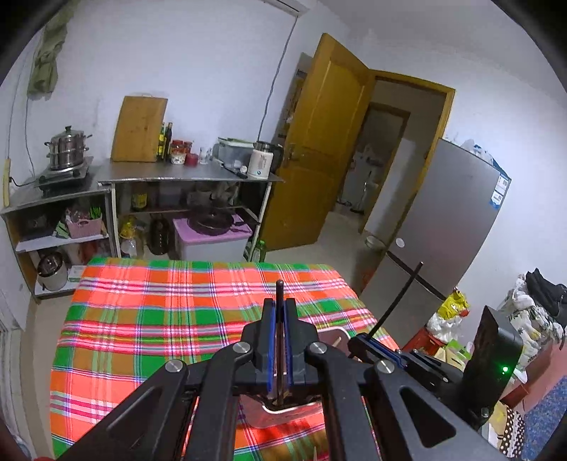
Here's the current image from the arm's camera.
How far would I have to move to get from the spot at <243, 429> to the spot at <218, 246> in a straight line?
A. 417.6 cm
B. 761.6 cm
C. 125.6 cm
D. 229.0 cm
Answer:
C
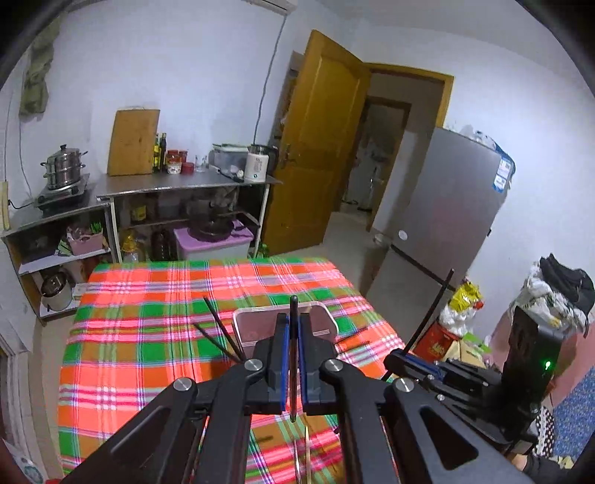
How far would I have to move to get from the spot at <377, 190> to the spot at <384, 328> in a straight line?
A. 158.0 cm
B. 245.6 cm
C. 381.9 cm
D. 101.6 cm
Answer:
C
